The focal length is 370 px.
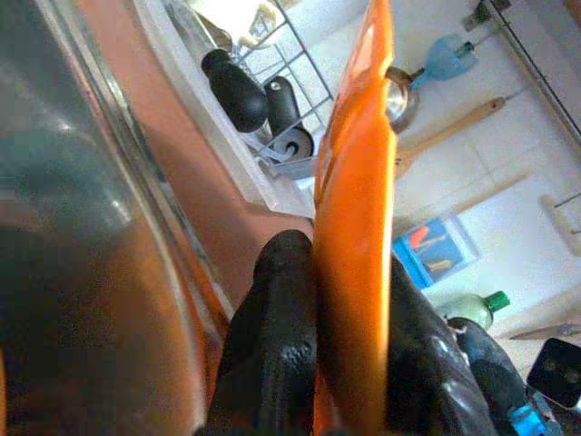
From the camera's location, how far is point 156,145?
0.235 meters

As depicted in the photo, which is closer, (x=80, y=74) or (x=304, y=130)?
(x=80, y=74)

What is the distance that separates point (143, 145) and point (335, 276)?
166mm

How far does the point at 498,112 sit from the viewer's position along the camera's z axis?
742mm

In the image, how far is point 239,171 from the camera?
34.3 centimetres

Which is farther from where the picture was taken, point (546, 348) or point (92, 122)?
point (546, 348)

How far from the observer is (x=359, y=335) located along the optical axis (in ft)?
0.197

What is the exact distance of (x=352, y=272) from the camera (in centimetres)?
6.1

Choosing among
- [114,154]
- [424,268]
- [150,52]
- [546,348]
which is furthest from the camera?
[424,268]

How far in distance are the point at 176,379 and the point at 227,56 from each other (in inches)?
12.18

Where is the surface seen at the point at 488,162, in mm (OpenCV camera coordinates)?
(404, -114, 748)

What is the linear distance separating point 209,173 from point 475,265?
651mm

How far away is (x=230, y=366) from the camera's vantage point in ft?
0.198

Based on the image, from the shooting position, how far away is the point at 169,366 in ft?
0.489

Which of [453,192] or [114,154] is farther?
[453,192]

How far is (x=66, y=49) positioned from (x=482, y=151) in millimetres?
760

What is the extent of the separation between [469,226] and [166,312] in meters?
0.729

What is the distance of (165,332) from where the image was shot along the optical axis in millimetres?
157

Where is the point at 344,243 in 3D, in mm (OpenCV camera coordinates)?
(9, 5, 64)

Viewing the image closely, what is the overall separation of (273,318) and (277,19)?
18.49 inches

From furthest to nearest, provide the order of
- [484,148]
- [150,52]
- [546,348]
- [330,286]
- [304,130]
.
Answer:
[484,148] → [304,130] → [150,52] → [546,348] → [330,286]

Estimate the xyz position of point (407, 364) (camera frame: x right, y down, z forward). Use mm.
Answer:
(18, 23, 56)

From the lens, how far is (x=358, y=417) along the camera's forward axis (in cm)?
6.0
